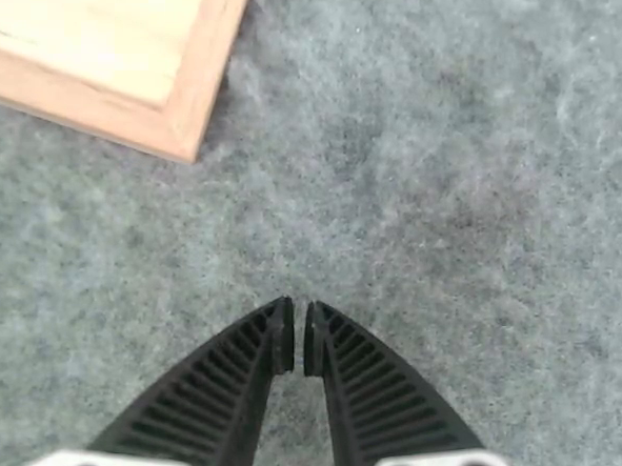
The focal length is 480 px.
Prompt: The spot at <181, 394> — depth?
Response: approximately 9 cm

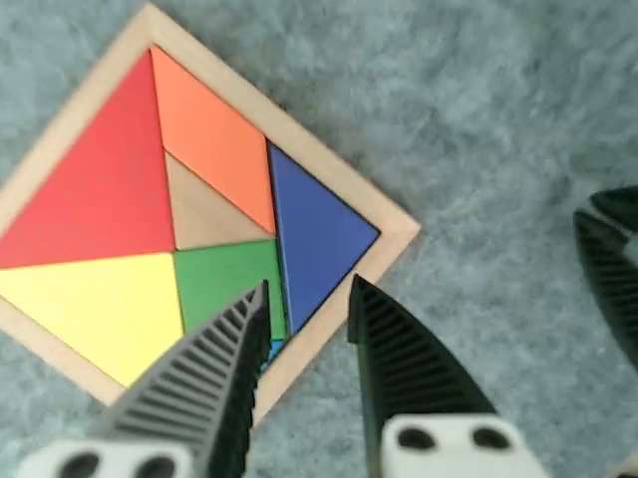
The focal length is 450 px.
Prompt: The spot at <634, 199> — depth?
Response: approximately 14 cm

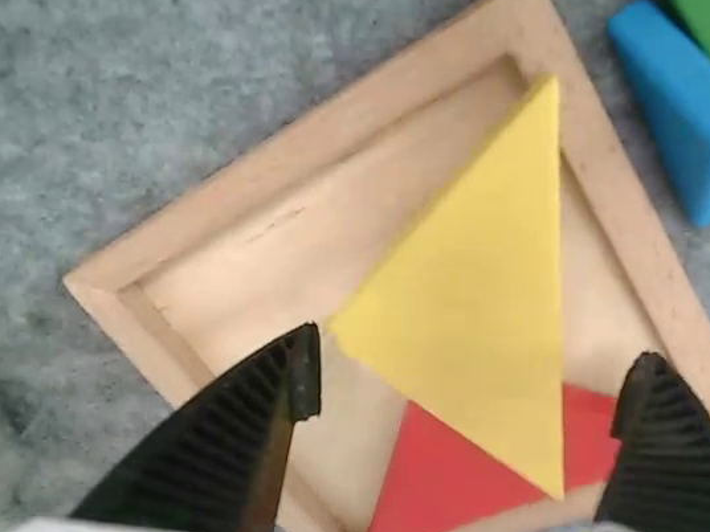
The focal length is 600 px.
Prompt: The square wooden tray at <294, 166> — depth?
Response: approximately 14 cm

